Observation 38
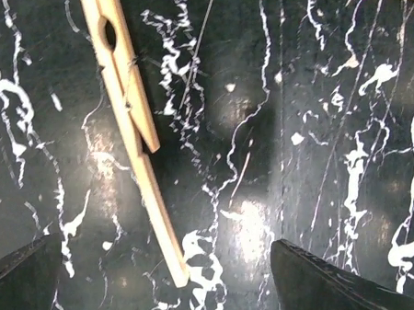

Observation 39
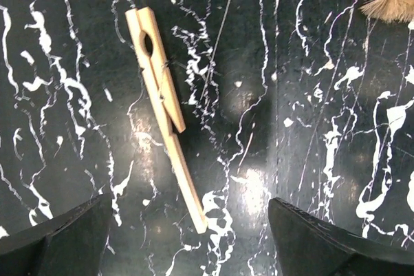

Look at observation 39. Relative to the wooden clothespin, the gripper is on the right.
